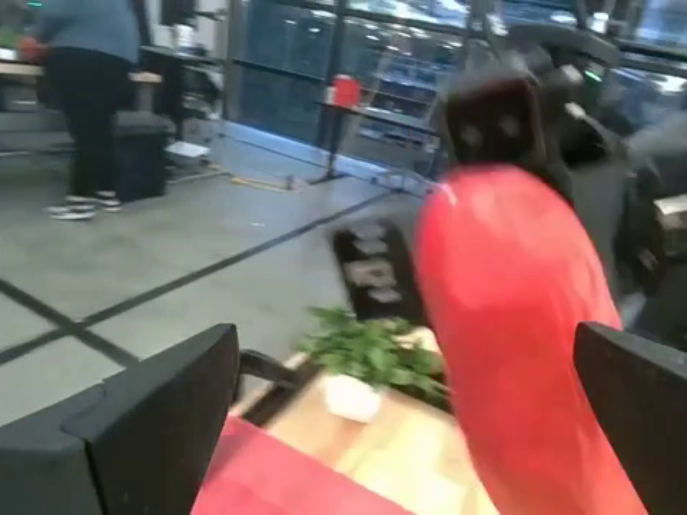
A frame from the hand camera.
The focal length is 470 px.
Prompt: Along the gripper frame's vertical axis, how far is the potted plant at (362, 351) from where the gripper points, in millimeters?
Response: 202 millimeters down.

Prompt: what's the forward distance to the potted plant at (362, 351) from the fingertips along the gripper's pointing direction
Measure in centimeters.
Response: 33.5 centimeters.

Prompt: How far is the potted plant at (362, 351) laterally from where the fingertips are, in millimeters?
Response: 20 millimeters to the left.

